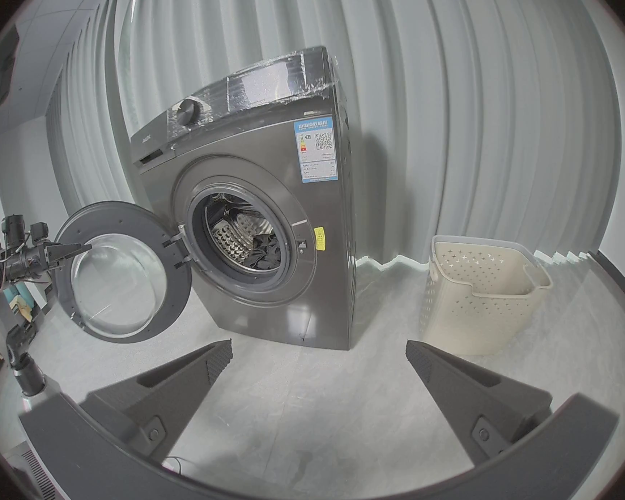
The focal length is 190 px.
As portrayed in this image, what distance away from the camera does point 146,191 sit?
0.449 m

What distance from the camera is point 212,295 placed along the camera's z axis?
630mm

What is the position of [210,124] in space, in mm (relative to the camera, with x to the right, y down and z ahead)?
(-204, -250, 304)

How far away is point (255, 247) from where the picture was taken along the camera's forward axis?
702 mm

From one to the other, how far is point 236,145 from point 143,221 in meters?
0.346

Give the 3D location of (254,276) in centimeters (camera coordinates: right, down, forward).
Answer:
(-18.9, 8.5, 59.3)

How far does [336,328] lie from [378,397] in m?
0.267

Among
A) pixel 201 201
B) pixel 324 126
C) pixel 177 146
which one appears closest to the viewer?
pixel 324 126

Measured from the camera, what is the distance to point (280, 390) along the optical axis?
54.4 centimetres

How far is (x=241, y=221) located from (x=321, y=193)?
0.556 m

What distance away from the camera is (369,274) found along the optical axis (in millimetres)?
996

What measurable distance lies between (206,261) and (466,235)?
4.020 ft

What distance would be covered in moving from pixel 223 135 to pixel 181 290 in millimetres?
481

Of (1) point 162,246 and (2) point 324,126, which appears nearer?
(2) point 324,126

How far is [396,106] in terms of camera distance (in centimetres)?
65.0

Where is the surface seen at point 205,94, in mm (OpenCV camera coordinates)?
(-215, -311, 277)

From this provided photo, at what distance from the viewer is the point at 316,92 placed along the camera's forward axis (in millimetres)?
242

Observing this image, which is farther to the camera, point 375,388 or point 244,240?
point 244,240

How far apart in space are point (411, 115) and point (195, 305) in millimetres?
1472

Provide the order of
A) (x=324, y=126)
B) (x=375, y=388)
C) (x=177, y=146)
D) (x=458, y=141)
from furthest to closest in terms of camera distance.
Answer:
(x=458, y=141) → (x=375, y=388) → (x=177, y=146) → (x=324, y=126)

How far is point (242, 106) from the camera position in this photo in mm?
274

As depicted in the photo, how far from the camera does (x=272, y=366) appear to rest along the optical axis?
62.5cm

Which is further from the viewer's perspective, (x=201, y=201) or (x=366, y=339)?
(x=366, y=339)
